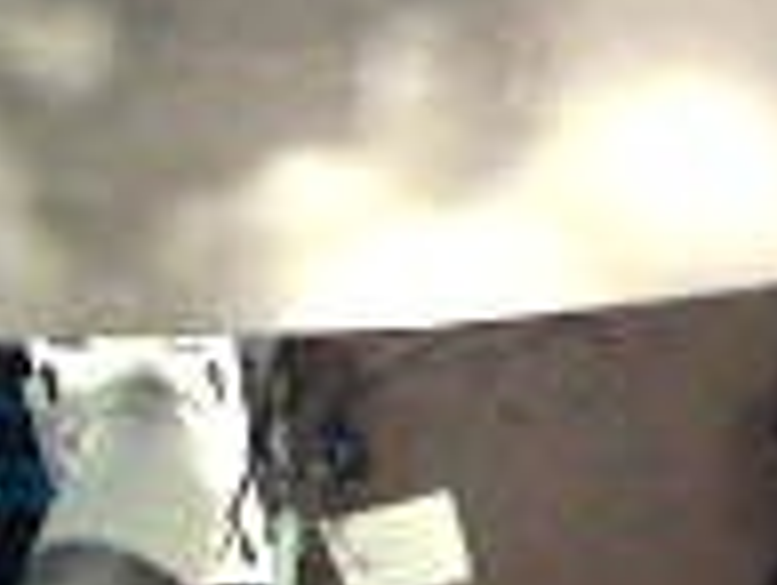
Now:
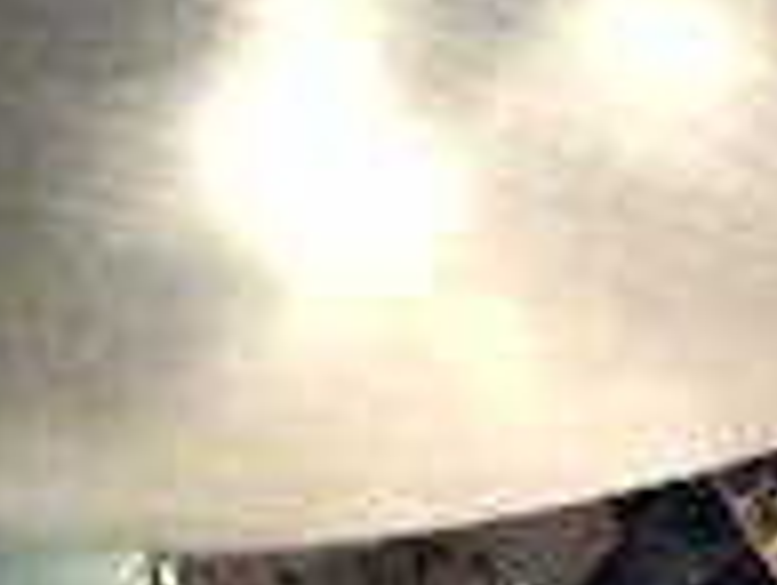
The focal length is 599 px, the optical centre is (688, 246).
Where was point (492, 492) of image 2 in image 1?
[478, 276]
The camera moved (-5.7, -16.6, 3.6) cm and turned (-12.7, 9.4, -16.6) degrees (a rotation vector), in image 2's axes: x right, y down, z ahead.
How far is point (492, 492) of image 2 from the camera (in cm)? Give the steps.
Match in image 1: (478, 276)
Lens distortion: too large to triangulate
Depth ≈ 20.4 cm
